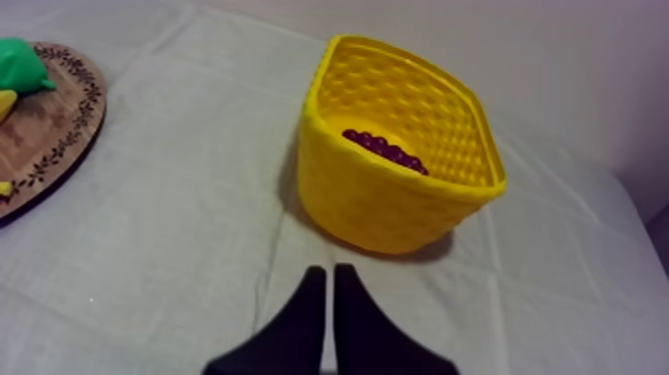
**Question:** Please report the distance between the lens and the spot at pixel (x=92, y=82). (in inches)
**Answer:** 13.7 inches or so.

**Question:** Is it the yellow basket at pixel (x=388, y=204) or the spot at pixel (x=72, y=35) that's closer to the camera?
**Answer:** Going with the yellow basket at pixel (x=388, y=204).

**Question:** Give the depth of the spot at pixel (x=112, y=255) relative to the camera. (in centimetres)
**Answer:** I'd estimate 25.0 centimetres.

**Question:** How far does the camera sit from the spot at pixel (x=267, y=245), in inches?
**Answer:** Its depth is about 12.2 inches.

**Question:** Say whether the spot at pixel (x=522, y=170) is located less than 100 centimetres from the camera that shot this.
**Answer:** yes

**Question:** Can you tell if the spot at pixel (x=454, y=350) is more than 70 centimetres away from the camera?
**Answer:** no

